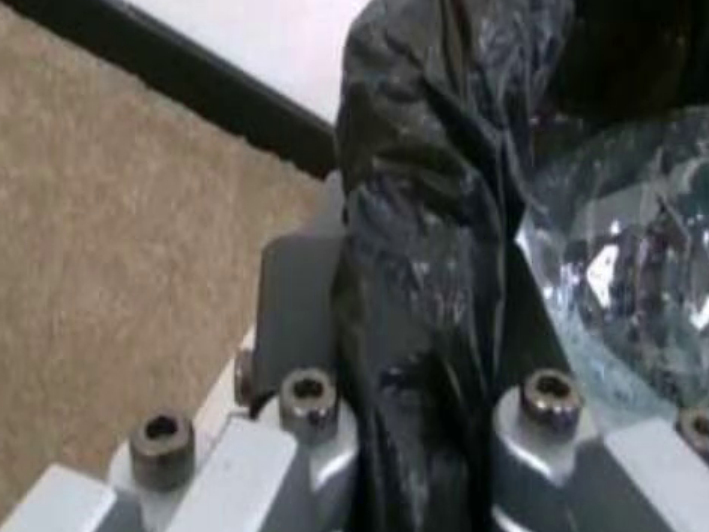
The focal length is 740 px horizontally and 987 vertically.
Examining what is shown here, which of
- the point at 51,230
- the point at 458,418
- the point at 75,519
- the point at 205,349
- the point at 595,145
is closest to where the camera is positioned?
the point at 75,519

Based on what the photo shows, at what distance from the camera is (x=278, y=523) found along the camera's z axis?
0.256 ft

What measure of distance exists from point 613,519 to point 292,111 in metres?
0.60

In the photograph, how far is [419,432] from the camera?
9.3 centimetres

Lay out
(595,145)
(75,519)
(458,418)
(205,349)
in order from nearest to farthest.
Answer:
(75,519)
(458,418)
(595,145)
(205,349)

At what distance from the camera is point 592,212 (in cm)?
15.5

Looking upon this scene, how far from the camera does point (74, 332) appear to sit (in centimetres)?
51.3

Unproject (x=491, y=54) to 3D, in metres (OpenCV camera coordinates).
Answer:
(0.020, -0.023, 0.107)

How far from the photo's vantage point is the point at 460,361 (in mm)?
97

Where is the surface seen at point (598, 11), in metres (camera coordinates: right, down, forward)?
(0.049, -0.039, 0.149)

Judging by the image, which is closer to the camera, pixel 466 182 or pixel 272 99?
pixel 466 182

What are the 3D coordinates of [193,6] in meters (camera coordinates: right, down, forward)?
(-0.130, -0.156, 0.579)

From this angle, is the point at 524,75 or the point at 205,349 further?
the point at 205,349

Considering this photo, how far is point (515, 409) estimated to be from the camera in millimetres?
94

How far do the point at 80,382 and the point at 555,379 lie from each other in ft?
1.54

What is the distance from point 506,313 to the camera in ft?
0.35

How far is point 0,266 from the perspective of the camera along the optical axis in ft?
1.61

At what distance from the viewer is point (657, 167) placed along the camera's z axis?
0.16 metres

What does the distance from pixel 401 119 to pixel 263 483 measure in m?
0.04

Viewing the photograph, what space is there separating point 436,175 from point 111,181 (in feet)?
1.68

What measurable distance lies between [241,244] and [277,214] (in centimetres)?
4.7

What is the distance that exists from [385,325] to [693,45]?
96 mm

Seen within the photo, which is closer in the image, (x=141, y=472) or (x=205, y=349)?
(x=141, y=472)
